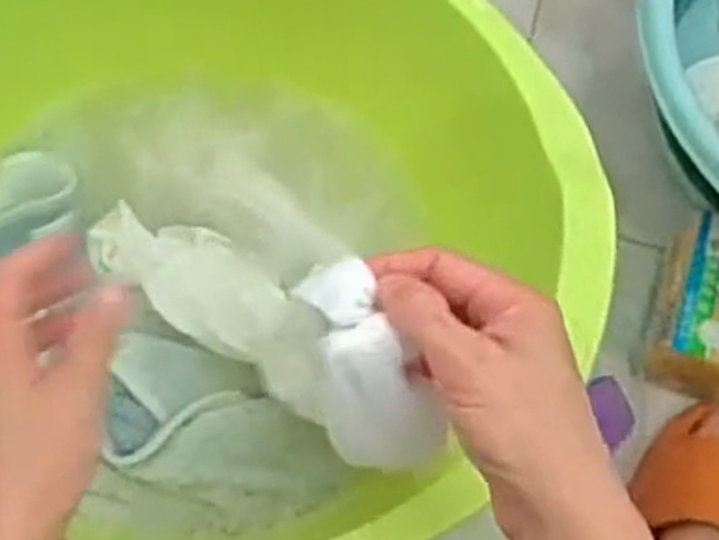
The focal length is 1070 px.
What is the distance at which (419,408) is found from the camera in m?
0.444

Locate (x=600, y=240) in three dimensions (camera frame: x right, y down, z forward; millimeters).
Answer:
(127, -16, 611)

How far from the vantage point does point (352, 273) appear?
0.439m

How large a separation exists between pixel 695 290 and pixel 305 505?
0.980ft

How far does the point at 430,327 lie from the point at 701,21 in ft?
1.940

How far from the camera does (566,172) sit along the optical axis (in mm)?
631

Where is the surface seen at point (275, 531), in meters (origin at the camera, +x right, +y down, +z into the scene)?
(-0.056, 0.162, 0.662)

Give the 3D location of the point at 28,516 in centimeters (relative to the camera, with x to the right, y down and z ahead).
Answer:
(-12.2, 9.0, 37.6)

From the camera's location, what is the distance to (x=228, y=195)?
29.49 inches

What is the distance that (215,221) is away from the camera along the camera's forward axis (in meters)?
0.748

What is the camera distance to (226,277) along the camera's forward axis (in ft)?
2.284

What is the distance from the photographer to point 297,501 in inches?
26.29

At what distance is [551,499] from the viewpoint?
1.277 ft

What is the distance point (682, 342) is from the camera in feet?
2.426
